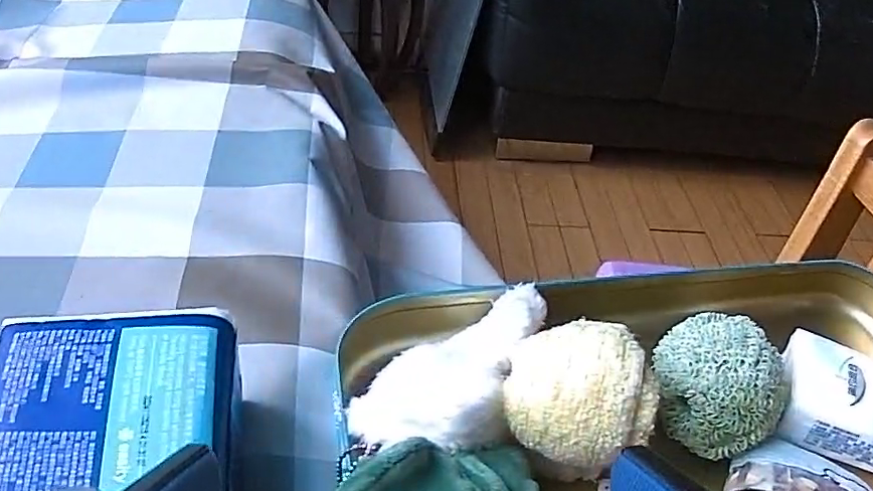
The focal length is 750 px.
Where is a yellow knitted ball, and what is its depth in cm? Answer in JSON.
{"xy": [583, 395], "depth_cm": 23.9}
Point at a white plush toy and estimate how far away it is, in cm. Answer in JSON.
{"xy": [453, 365], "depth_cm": 25.9}
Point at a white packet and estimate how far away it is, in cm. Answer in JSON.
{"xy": [855, 405], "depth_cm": 29.0}
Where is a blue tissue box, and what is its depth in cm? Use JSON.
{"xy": [111, 405], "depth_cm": 23.5}
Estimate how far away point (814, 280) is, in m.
0.361
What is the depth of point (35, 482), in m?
0.210
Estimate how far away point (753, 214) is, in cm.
111.4
